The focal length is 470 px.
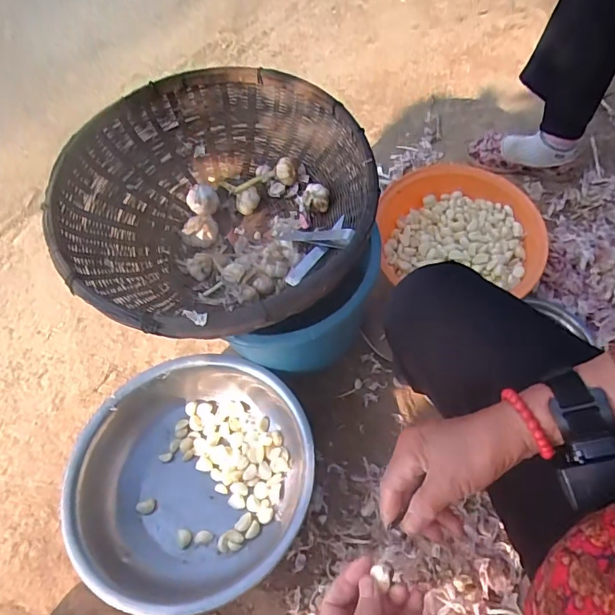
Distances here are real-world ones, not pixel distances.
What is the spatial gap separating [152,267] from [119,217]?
0.090 metres

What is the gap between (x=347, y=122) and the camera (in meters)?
0.627

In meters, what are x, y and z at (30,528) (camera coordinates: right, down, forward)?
(-0.436, 0.348, 0.748)

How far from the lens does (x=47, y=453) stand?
82.5 cm

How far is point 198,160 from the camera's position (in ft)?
2.396

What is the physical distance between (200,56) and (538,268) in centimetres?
116.8

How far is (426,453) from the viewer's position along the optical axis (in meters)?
0.363

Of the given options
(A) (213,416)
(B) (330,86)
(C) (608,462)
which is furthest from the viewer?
(B) (330,86)

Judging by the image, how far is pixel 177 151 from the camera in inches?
28.42

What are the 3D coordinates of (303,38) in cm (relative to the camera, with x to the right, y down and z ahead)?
(-0.9, -72.8, 125.7)

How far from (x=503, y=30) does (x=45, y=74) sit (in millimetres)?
1276

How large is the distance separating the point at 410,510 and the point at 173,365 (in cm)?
50.7

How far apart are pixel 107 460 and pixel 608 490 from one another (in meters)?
0.716

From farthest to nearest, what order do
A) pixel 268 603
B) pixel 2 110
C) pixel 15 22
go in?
1. pixel 15 22
2. pixel 2 110
3. pixel 268 603

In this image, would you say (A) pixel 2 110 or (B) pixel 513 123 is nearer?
(B) pixel 513 123

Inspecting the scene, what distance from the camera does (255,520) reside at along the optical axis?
73.1 centimetres

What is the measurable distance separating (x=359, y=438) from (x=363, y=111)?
0.754 meters

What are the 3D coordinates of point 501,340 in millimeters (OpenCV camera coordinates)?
(185, 32, 441)

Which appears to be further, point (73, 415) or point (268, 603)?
point (73, 415)

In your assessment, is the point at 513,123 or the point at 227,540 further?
the point at 513,123

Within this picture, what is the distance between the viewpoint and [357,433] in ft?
2.618

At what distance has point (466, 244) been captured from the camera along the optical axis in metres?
0.853

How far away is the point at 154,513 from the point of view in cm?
74.6
